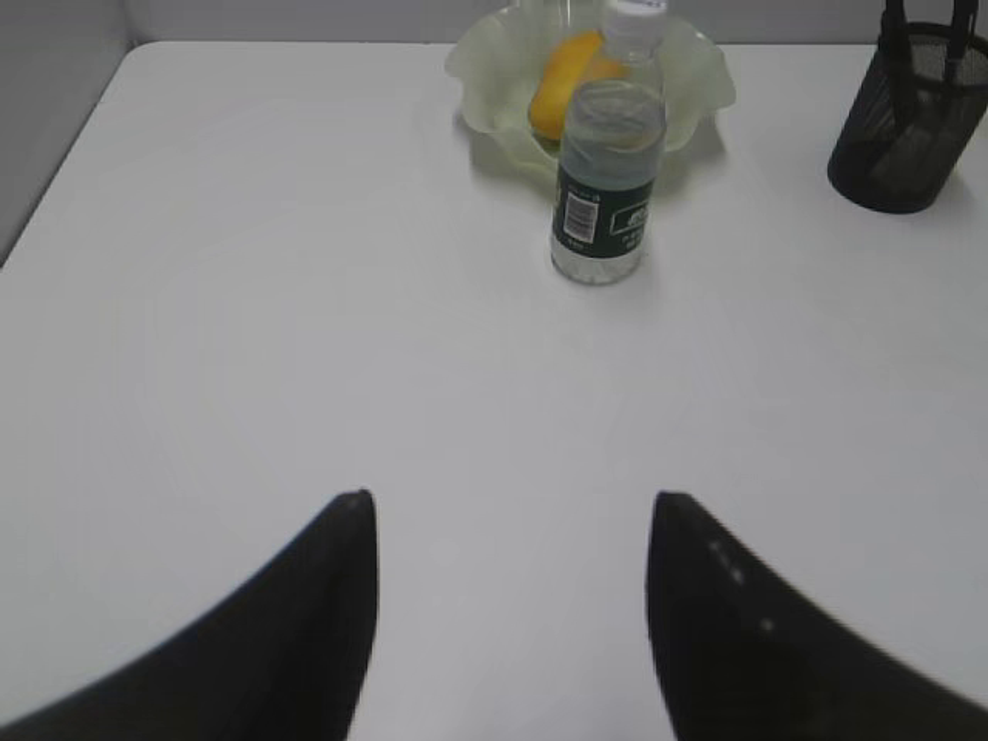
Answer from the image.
Compute the lateral displacement of the bottle @ <607, 164> from the center of the fingertips. I need it in m. No need to be exact.
0.06 meters right
How far ahead of your fingertips is the bottle @ <607, 164>, counting only the way the gripper faces (m)? No need to be exact.
0.33 meters
